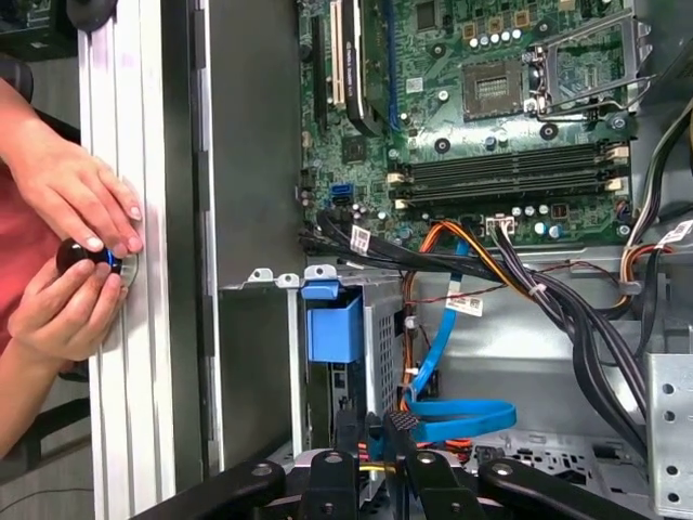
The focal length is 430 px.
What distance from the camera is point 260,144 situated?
296 mm

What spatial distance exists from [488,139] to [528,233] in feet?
0.24

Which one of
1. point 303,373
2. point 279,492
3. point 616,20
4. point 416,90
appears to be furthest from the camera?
point 416,90

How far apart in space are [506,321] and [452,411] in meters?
0.13

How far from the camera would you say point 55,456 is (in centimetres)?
130.6

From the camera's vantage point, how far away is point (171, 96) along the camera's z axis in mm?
227

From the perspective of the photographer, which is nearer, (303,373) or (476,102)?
(303,373)

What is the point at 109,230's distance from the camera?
430 mm

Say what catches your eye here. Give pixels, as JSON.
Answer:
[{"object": "blue flat cable", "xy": [455, 416]}]

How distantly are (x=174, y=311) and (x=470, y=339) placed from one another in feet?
0.74

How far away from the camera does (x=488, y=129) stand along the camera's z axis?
0.32m

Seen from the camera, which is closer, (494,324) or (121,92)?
(494,324)

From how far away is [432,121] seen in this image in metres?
0.34

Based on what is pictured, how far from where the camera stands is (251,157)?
28.1cm

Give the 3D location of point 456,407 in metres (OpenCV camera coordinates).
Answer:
(0.060, 0.076, 0.229)

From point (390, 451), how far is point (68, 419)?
2.962ft

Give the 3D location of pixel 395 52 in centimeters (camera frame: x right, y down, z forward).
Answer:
(4.2, -17.2, 34.6)

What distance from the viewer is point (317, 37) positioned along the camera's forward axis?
14.18 inches
